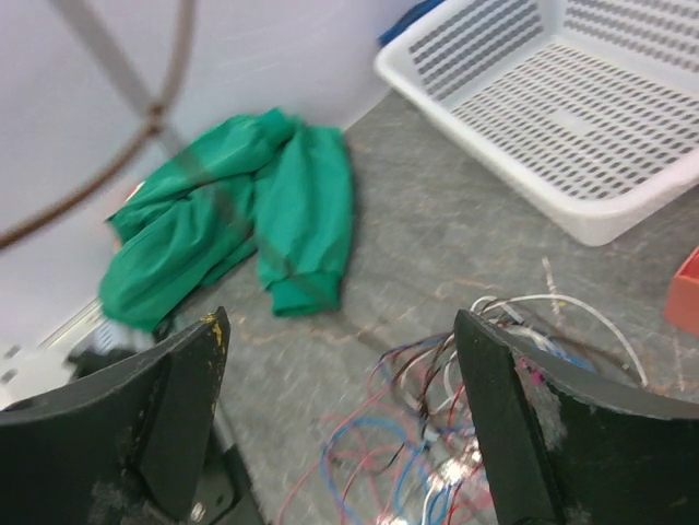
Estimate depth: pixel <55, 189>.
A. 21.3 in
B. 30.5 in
A. 21.3 in
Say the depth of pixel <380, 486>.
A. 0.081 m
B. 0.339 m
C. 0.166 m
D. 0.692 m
B. 0.339 m
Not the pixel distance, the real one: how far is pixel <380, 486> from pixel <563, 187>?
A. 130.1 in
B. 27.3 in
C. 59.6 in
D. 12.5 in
D. 12.5 in
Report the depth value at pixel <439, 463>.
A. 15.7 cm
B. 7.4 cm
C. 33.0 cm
C. 33.0 cm
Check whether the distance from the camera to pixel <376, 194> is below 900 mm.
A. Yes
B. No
A. Yes
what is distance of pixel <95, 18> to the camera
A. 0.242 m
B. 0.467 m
B. 0.467 m
